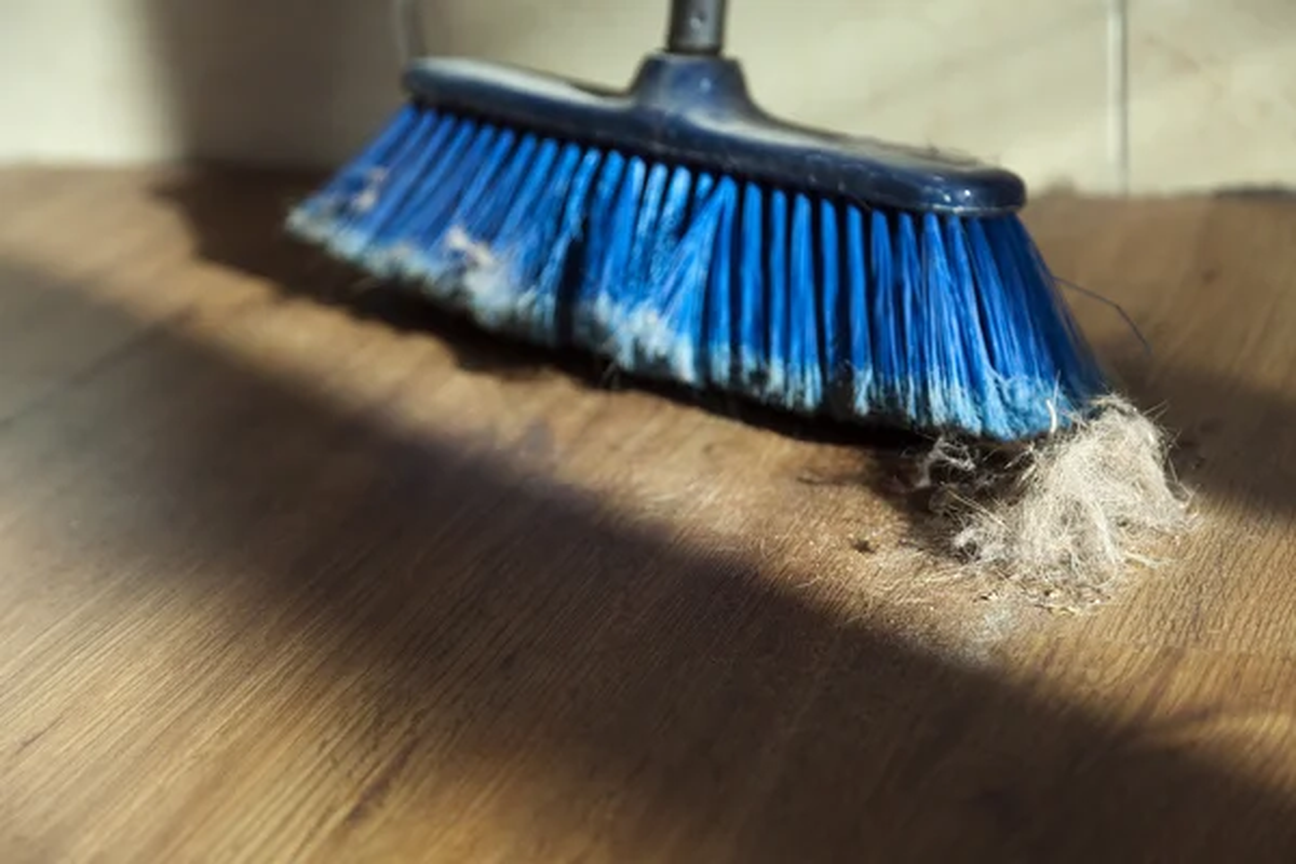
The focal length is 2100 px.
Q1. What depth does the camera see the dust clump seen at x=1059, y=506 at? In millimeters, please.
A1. 708 millimeters

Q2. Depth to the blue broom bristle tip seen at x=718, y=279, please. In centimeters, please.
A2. 80.7 centimeters

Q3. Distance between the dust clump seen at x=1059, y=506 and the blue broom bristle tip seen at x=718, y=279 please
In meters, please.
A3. 0.171 meters

